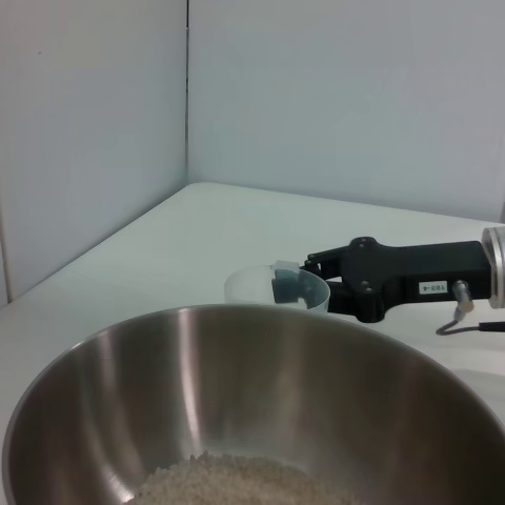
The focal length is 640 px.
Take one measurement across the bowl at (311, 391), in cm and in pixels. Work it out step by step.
True size: about 21.8 cm
Edges: (18, 405), (484, 405)
Size in pixels = 484 - 18 = 466 px
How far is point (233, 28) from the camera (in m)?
0.792
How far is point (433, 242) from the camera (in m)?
0.686
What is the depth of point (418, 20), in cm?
69.8
